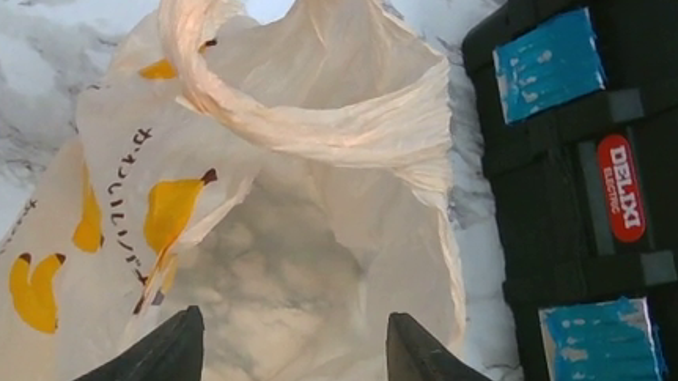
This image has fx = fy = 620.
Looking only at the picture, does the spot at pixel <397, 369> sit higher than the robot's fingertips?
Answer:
No.
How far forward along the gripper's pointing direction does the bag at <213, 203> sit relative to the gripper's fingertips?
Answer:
The bag at <213, 203> is 7.2 cm ahead.
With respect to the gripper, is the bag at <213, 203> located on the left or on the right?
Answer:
Left, I think.
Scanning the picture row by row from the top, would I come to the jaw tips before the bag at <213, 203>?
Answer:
No.
